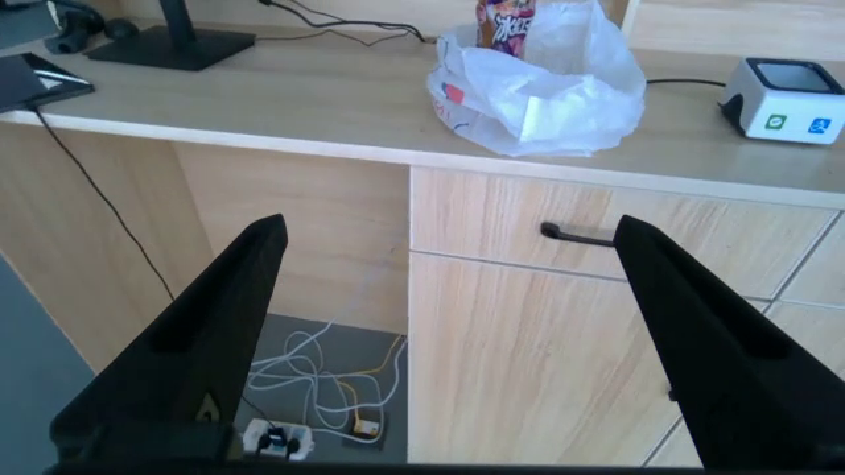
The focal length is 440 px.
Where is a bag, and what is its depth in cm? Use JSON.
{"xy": [555, 86], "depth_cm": 40.3}
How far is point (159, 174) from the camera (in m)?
1.095
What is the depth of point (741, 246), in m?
0.484
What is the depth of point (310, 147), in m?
0.500
